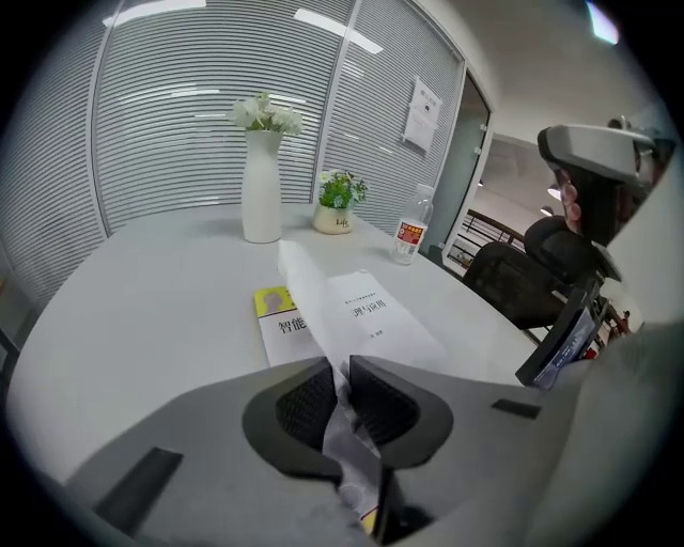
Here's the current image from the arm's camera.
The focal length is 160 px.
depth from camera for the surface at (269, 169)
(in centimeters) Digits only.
28.4
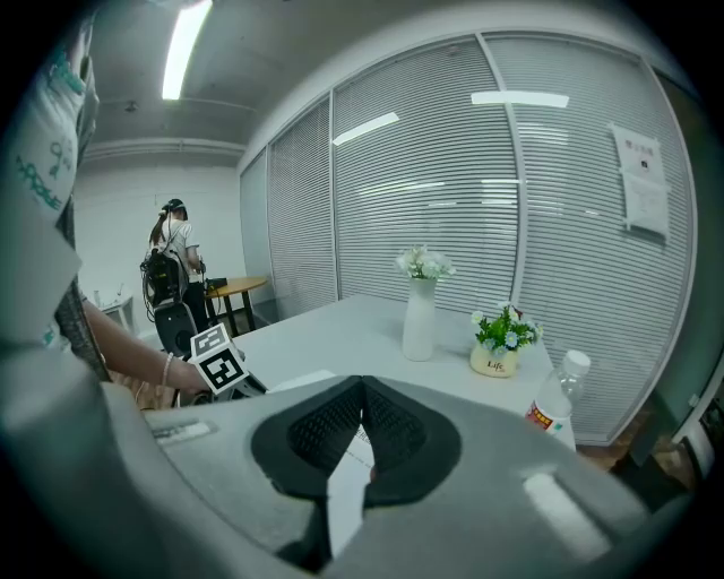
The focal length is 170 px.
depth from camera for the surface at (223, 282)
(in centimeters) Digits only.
152.0
